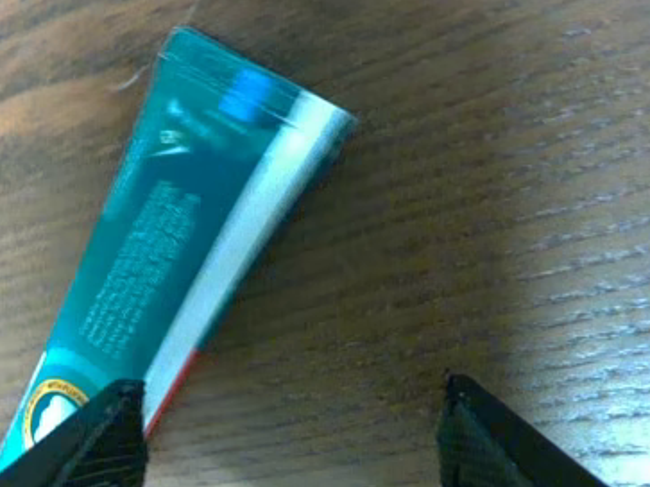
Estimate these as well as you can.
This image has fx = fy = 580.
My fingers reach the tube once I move 0.006 metres to the left, 0.041 metres up and 0.017 metres forward.
